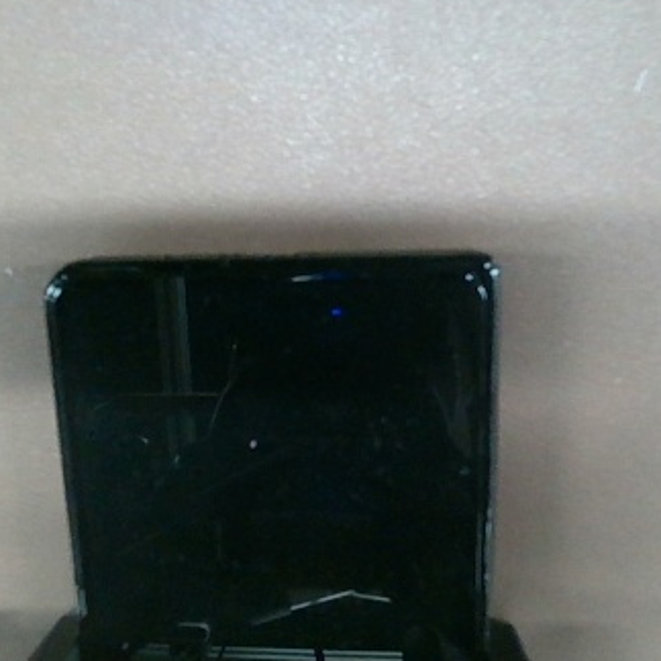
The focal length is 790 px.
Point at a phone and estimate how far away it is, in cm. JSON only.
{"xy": [280, 421], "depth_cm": 12.8}
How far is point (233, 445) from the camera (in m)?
0.129
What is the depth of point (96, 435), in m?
0.130
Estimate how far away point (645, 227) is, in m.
0.134
